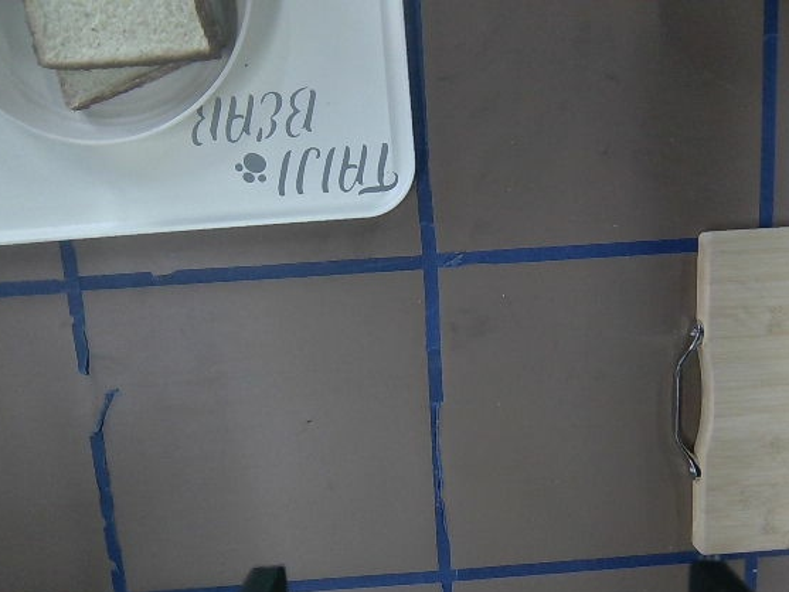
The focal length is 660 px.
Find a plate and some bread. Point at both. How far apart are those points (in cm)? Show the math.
Plate: pixel (24, 88), depth ≈ 42.5 cm
Bread: pixel (78, 34), depth ≈ 39.0 cm
Gap in the image plane ≈ 5.8 cm
Depth gap = 42.5 − 39.0 = 3.5 cm
Straight-line distance = √(gap in the image plane² + depth gap²) = √(5.8² + 3.5²) = 6.8 cm
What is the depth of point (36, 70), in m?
0.424
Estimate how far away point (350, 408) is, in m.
0.475
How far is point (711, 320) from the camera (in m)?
0.457
